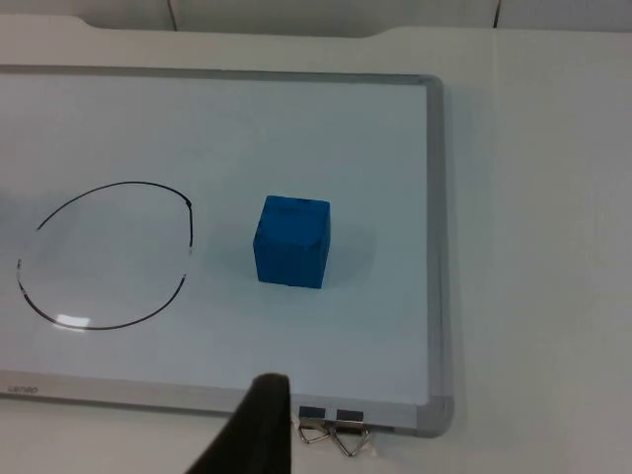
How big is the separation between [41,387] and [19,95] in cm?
37.0

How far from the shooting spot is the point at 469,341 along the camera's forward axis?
1.422 feet

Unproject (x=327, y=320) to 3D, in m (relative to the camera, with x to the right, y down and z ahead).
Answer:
(0.009, 0.049, 0.444)

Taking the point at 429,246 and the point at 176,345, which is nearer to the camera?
the point at 176,345

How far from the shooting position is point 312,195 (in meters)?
0.53

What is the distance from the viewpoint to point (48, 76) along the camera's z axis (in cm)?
67.0

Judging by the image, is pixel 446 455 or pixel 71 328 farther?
pixel 71 328

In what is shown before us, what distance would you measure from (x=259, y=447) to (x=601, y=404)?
374mm

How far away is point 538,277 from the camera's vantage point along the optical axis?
0.47 metres

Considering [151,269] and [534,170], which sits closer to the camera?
[151,269]

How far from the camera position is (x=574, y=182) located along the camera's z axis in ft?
1.75

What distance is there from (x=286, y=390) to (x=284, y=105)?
536 mm

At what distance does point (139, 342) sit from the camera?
1.445 feet

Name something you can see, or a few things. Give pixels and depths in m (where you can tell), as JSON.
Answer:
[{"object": "blue cube", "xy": [291, 242], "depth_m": 0.426}, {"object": "ring", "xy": [104, 255]}]

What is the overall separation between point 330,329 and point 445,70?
0.35 metres

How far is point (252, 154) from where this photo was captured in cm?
56.9

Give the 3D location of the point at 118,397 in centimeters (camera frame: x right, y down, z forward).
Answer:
(-13.3, 9.8, 41.3)

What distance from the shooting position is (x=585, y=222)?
50.1cm
